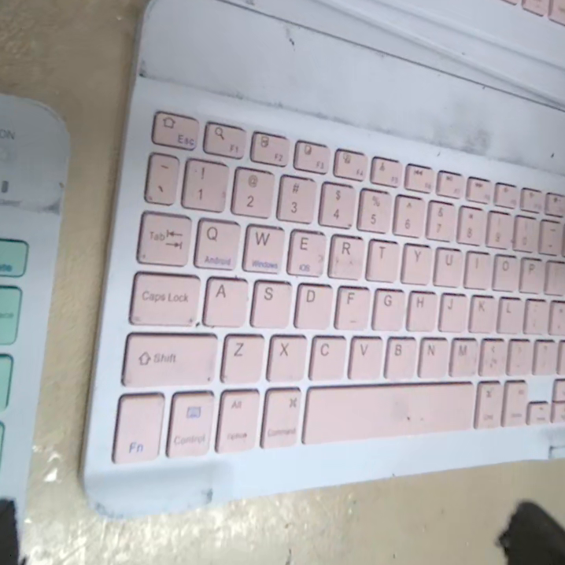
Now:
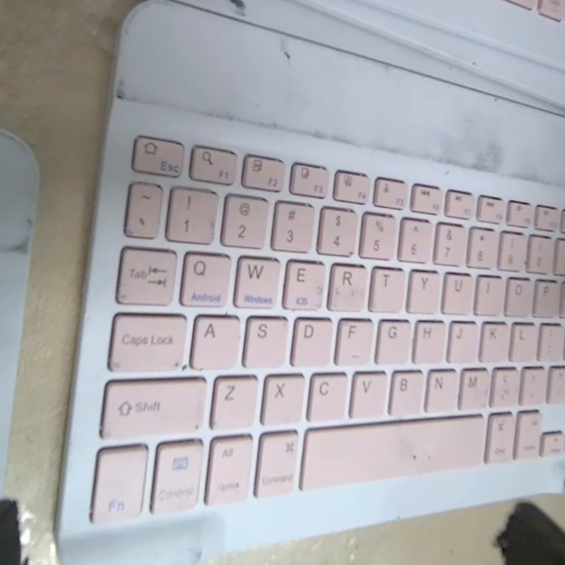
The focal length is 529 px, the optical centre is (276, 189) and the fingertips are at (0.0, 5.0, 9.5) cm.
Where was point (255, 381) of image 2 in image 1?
[261, 340]
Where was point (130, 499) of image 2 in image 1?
[148, 442]
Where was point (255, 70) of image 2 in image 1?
[262, 54]
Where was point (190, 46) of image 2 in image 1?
[204, 31]
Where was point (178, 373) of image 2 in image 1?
[192, 329]
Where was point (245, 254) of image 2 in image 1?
[253, 222]
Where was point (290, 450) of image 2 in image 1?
[294, 405]
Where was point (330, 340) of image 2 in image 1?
[330, 305]
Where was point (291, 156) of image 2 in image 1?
[295, 135]
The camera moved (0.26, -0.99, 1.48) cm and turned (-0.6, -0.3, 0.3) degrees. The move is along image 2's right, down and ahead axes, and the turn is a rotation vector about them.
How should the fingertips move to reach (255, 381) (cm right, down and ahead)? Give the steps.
Same point in image 1: (261, 340)
Lens distortion: small
With the camera's turn undone = (261, 340) rotated by (0.6, 0.3, -0.3) degrees = (265, 334)
Shift in y = 334 - 381 = -47 px
Pixels from centre = 334 - 189 = 145 px
Depth = (focal length * move down - pixels from centre * move ahead) / shift = (529 * (-0.99) - 145 * 1.48) / (-47) = (-523.71 - 214.6) / (-47) = -738.31 / (-47) = 15.7 cm
Right of the camera ≈ -0.6 cm
Down from the camera ≈ 5.3 cm
Offset = (right, down, depth) - fingertips = (-0.6, 5.3, 15.7) - (0.0, 5.0, 9.5) = (-0.6, 0.3, 6.2) cm
If I closed now, would that point be between the fingertips? no
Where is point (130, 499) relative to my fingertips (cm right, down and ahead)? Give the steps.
Same point in image 1: (148, 442)
Lens distortion: small
With the camera's turn undone = (148, 442) rotated by (0.6, 0.3, -0.3) degrees = (153, 436)
Shift in y = 436 - 499 = -63 px
Pixels from centre = 436 - 189 = 247 px
Depth = (focal length * move down - pixels from centre * move ahead) / shift = (529 * (-0.99) - 247 * 1.48) / (-63) = (-523.71 - 365.56) / (-63) = -889.27 / (-63) = 14.1 cm
Right of the camera ≈ -3.9 cm
Down from the camera ≈ 7.8 cm
Offset = (right, down, depth) - fingertips = (-3.9, 7.8, 14.1) - (0.0, 5.0, 9.5) = (-3.9, 2.8, 4.6) cm
If I closed now, would that point be between the fingertips? no
